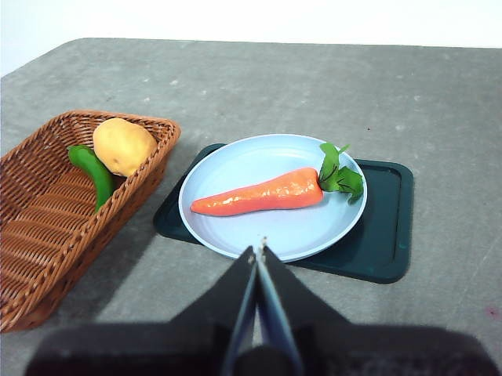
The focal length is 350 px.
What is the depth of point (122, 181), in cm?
42.3
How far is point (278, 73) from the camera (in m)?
0.636
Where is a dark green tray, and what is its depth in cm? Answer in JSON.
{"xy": [386, 228], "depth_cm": 34.7}
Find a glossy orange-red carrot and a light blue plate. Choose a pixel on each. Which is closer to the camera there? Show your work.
Glossy orange-red carrot: pixel (259, 193), depth ~ 35.8 cm
Light blue plate: pixel (228, 170), depth ~ 42.3 cm
Comparison: 35.8 < 42.3
Answer: glossy orange-red carrot
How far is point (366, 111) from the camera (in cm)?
51.2
